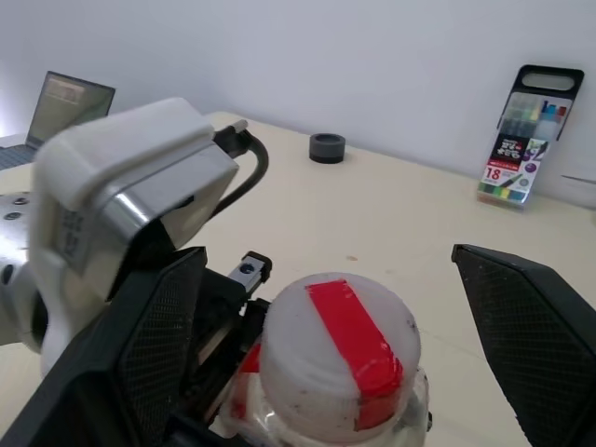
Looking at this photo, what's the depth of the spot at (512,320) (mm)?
76
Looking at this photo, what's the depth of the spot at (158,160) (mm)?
99
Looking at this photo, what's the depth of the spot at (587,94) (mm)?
518
